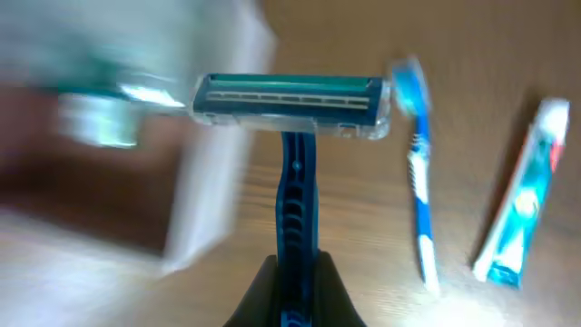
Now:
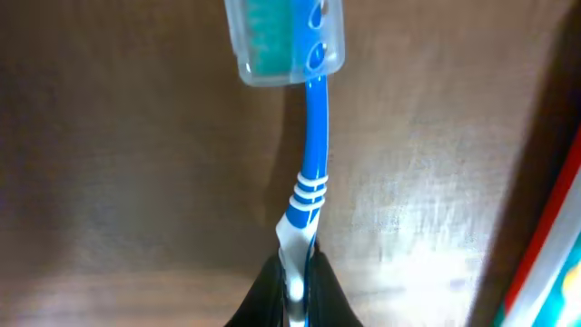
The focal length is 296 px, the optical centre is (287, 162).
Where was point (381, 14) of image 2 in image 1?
[461, 102]
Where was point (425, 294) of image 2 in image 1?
[466, 211]
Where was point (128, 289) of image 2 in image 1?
[347, 183]
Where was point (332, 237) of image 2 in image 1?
[431, 177]
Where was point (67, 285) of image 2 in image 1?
[324, 177]
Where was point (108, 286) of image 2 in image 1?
[340, 180]
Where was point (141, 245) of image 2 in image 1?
[358, 166]
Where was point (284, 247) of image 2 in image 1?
[416, 172]
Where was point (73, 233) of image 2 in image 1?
[336, 156]
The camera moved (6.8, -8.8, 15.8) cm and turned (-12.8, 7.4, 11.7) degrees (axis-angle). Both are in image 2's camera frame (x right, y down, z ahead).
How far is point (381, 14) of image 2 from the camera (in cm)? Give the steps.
In image 1: (461, 102)
Lens distortion: small
Without the rotation = (461, 102) rotated by (12.8, -7.4, -11.7) degrees = (403, 3)
Parallax in x = 403 − 381 = 22 px
Pixels from centre = 403 − 287 = 116 px
Depth = (focal length × move right − pixels from centre × move ahead) / parallax = (296 × 6.8 − 116 × 15.8) / 22 = (2012.8 − 1832.8) / 22 = 180 / 22 = 8.2 cm
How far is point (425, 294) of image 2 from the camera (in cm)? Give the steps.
In image 1: (466, 211)
Lens distortion: small
Without the rotation = (466, 211) rotated by (12.8, -7.4, -11.7) degrees = (417, 113)
Parallax in y = 113 − 294 = -181 px
Pixels from centre = 113 − 162 = -49 px
Depth = (focal length × move down − pixels from centre × move ahead) / parallax = (296 × (-8.8) − (-49) × 15.8) / (-181) = (-2604.8 − (-774.2)) / (-181) = -1830.6 / (-181) = 10.1 cm
